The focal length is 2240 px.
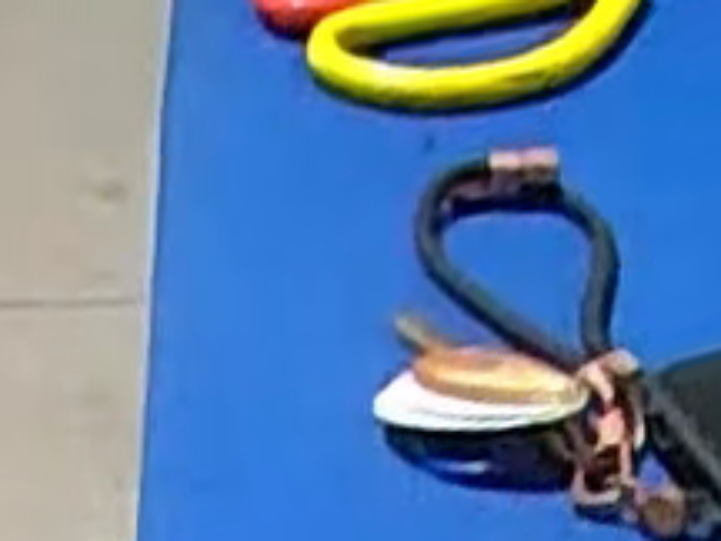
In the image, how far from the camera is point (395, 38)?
2.155 ft

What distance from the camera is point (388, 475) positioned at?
19.83 inches

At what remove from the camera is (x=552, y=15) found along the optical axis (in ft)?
2.190

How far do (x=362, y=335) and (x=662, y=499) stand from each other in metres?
0.093

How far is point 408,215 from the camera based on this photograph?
22.86 inches

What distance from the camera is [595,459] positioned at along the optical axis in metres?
0.491

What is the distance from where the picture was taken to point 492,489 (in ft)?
1.617

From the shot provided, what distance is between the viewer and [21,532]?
1.668 metres

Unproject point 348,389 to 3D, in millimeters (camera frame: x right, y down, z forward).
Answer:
(-3, 27, 520)

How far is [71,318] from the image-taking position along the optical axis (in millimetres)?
1894

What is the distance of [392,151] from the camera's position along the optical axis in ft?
1.993

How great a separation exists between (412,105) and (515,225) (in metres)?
0.073

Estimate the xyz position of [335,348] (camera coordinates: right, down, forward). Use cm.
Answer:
(-0.6, 1.8, 53.3)

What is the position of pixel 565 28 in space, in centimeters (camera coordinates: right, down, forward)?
(6.1, -7.2, 65.8)
